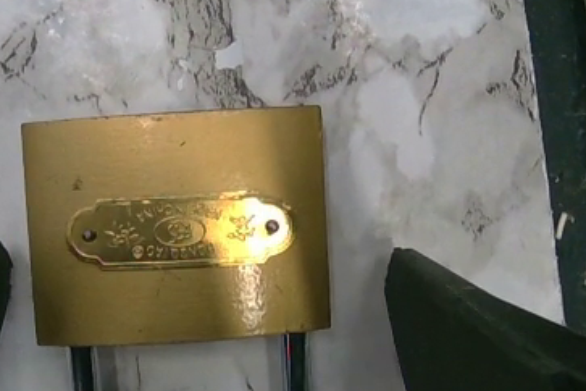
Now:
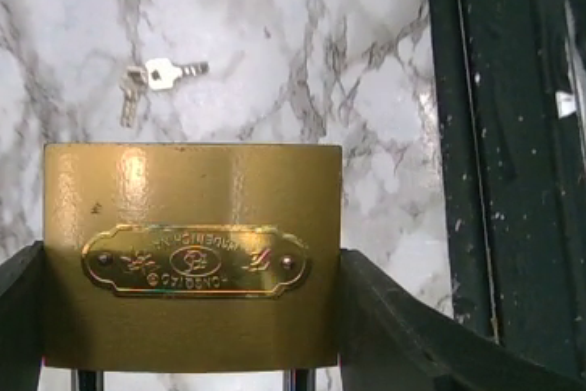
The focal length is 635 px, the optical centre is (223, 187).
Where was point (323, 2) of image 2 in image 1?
out of view
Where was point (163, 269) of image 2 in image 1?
moved
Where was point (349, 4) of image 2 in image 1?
out of view
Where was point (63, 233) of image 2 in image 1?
moved
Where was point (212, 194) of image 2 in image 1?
moved
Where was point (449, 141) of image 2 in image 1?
[547, 28]
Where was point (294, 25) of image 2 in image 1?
out of view
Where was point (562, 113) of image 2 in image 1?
out of view
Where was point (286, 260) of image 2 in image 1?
moved
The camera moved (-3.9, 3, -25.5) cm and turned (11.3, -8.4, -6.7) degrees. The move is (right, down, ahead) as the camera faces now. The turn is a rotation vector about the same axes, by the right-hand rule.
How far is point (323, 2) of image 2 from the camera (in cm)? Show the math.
Same point in image 1: out of view, so can't triangulate
Estimated depth ≈ 42.4 cm
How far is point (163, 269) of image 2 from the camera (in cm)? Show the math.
Same point in image 1: it moved, so can't triangulate
Estimated depth ≈ 13.4 cm
